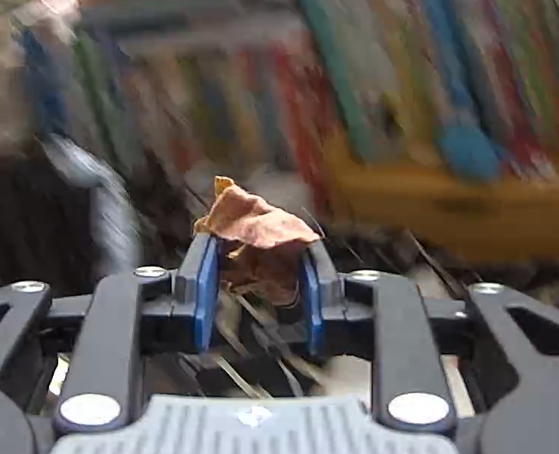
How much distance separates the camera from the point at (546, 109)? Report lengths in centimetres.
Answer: 46.7 cm.
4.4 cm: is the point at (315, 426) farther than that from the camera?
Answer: Yes.
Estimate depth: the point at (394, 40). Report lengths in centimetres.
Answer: 48.6 cm.
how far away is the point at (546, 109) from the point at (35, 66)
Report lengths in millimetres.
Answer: 541 mm.
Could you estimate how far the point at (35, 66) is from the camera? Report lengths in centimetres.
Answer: 57.8 cm.
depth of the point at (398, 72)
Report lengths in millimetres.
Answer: 502 mm.
